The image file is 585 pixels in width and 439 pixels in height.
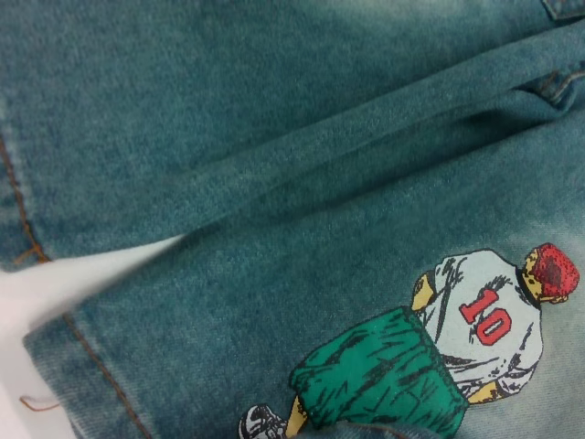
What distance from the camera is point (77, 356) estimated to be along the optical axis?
0.566 feet

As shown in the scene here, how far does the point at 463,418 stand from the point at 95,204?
6.17 inches

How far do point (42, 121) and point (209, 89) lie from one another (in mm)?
61

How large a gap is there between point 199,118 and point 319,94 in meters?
0.054

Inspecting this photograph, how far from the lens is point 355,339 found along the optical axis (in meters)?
0.209

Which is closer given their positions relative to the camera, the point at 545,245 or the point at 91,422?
the point at 91,422

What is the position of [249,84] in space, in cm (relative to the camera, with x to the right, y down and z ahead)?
(-1.4, -5.5, 22.2)

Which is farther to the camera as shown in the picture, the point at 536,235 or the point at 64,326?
the point at 536,235

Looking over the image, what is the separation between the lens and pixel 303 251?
0.209 m

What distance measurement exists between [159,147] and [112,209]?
1.14 inches

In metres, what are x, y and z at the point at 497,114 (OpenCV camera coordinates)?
(0.098, -0.050, 0.261)

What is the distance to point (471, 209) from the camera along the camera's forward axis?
242 millimetres

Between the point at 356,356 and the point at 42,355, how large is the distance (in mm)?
107

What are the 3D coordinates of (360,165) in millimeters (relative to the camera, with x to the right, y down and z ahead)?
(31, -24, 231)

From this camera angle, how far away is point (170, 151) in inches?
7.94

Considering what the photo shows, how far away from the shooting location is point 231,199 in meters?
0.204

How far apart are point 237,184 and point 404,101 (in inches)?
3.37

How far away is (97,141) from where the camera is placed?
192 millimetres

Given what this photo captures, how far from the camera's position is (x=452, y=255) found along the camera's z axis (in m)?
0.236

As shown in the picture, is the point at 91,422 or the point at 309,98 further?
the point at 309,98

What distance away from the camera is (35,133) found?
184 millimetres
